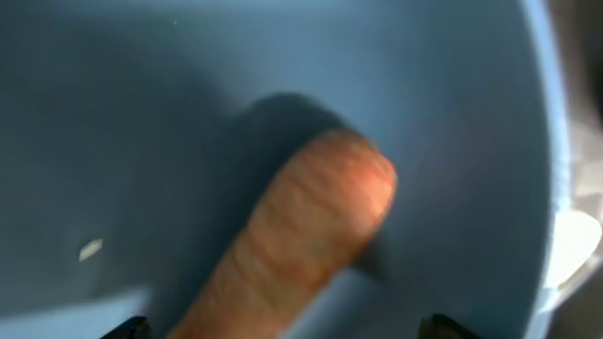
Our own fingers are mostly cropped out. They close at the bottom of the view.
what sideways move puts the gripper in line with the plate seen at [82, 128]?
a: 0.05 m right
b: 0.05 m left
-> b
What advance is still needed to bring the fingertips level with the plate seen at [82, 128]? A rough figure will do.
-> 0.02 m.
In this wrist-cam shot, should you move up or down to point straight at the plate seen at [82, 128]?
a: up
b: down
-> a
